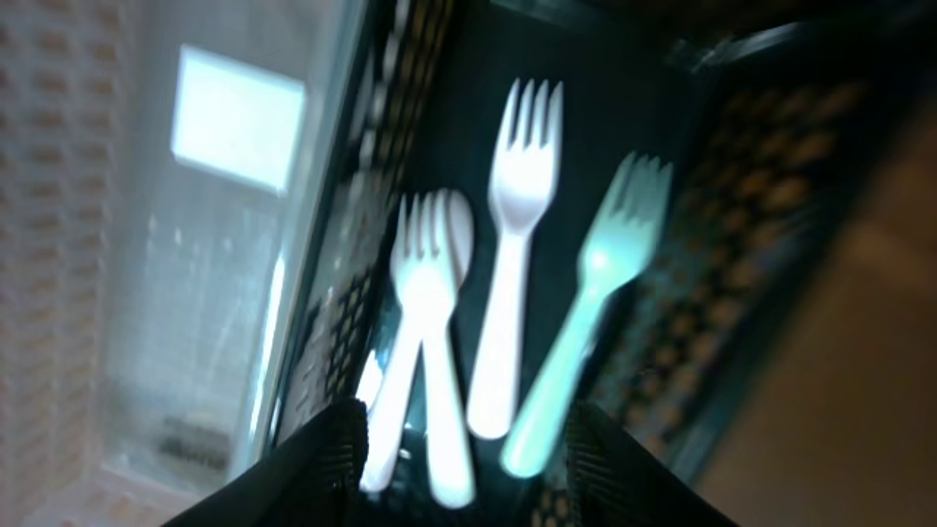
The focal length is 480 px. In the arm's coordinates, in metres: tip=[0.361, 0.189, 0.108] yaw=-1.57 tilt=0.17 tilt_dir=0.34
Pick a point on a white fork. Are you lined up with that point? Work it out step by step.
White fork: pixel (524, 166)
Going straight down, the gripper lands at: (481, 273)
Gap right in the image ≈ 0.017 m
Gap up in the image ≈ 0.046 m
Image right, in the arm's axes = (cos(yaw), sin(yaw)) = (cos(-1.57), sin(-1.57)) = (0.001, -1.000)
Image up, in the arm's axes = (-sin(yaw), cos(yaw)) = (1.000, 0.001)
Move = gap right · image right + gap up · image up = 0.017 · (0.001, -1.000) + 0.046 · (1.000, 0.001) = (0.046, -0.017) m
Goal = tip + move = (0.361, 0.189) + (0.046, -0.017) = (0.407, 0.172) m
Distance to move = √(0.046² + (-0.017)²) = 0.049 m
Lined up (within 0.02 m)? 0.049 ≥ 0.02, so no
